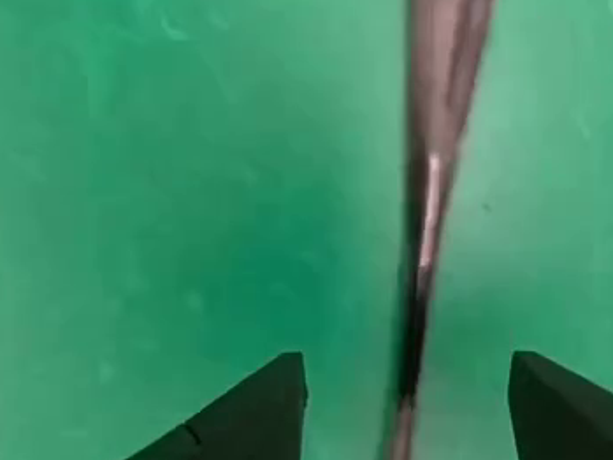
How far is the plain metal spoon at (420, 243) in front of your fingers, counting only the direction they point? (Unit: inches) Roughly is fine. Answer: 1 in
